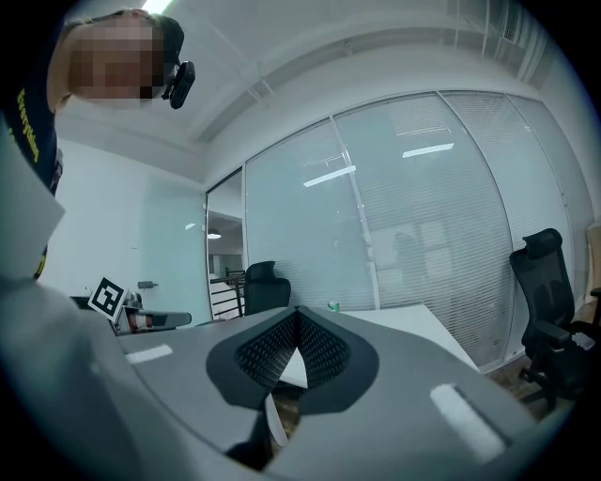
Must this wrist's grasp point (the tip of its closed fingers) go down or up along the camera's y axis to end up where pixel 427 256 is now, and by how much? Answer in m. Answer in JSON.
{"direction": "down", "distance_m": 0.056}

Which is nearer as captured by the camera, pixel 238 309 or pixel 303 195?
pixel 303 195

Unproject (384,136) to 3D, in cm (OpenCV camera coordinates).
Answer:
(64.2, -77.5, 85.1)

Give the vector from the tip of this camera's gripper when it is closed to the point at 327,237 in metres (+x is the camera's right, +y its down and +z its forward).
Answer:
(0.200, -0.059, 0.904)

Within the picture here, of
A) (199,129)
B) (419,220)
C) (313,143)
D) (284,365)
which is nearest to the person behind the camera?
(284,365)

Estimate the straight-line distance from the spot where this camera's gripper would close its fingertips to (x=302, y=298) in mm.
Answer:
1036

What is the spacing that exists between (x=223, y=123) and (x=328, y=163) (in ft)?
7.507

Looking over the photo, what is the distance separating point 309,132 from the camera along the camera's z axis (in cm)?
116.4

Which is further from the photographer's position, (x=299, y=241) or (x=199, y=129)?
(x=199, y=129)

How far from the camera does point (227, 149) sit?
1.805 m

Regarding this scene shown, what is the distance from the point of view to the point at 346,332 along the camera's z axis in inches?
2.75

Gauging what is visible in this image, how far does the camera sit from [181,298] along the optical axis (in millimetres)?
1380

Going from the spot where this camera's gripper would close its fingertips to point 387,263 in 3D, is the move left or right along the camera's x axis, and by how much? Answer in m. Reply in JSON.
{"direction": "right", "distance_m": 0.554}

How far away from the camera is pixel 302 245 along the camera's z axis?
1096mm

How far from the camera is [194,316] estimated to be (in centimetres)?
145.4

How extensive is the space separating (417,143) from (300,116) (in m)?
1.159

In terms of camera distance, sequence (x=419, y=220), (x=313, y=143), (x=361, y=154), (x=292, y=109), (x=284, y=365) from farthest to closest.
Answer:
1. (x=292, y=109)
2. (x=313, y=143)
3. (x=361, y=154)
4. (x=419, y=220)
5. (x=284, y=365)

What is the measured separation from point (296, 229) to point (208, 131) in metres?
2.637

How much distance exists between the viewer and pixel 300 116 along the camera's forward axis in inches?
48.90

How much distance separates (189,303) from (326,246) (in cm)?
184.4

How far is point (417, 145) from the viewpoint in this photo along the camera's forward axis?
736 millimetres

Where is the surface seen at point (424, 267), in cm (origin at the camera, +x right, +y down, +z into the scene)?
(75.9, 17.8, 69.2)

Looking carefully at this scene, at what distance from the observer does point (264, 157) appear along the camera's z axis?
55.17 inches

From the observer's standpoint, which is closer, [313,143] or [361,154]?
[361,154]

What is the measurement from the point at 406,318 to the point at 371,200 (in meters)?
0.736

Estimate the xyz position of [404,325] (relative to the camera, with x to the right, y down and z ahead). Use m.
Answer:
(0.474, 0.400, 0.500)

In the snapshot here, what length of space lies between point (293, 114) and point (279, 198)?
1.044 meters
